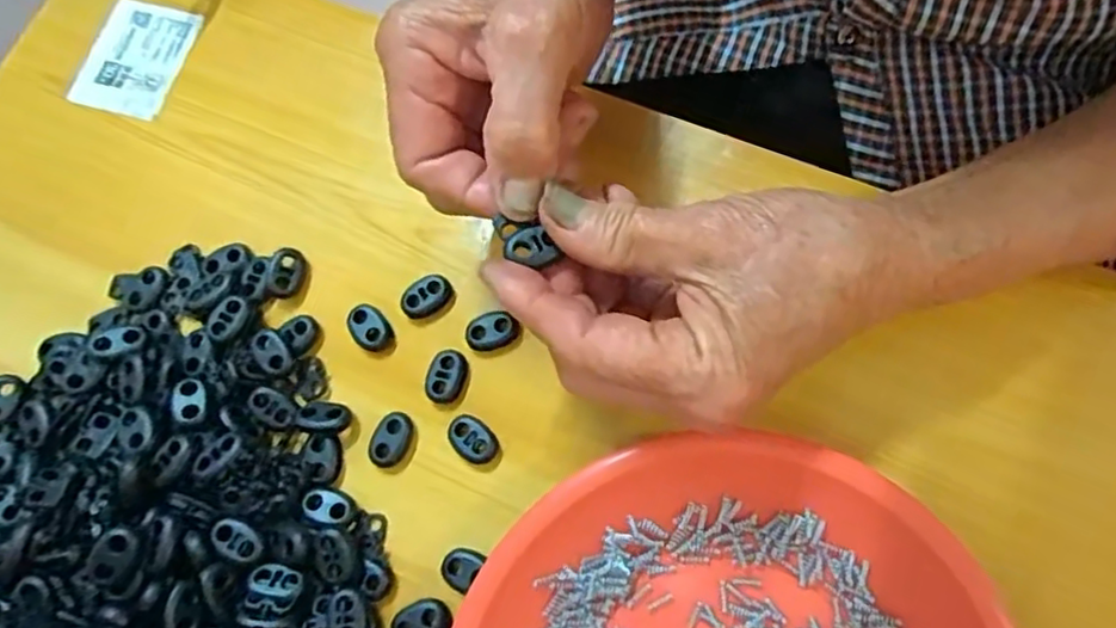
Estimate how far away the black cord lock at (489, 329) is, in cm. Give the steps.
Edge pixels: (464, 332), (521, 332)
Real span ≈ 2.4 cm
Span in the image = 521 − 464 = 57 px
Focal length ≈ 740 px
Depth = focal length × real span / span in the image = 740 × 2.4 / 57 = 31.2 cm
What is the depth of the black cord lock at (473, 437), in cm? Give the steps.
Edge pixels: (452, 419), (494, 461)
Real span ≈ 2.4 cm
Span in the image = √((494 − 452)² + (461 − 419)²) = 59 px
Depth = focal length × real span / span in the image = 740 × 2.4 / 59 = 30.1 cm
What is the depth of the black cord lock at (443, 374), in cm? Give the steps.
Edge pixels: (446, 349), (446, 406)
Real span ≈ 2.3 cm
Span in the image = 406 − 349 = 57 px
Depth = focal length × real span / span in the image = 740 × 2.3 / 57 = 29.9 cm
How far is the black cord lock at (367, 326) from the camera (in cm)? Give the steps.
Edge pixels: (352, 308), (388, 351)
Real span ≈ 2.4 cm
Span in the image = √((388 − 352)² + (351 − 308)²) = 56 px
Depth = focal length × real span / span in the image = 740 × 2.4 / 56 = 31.7 cm
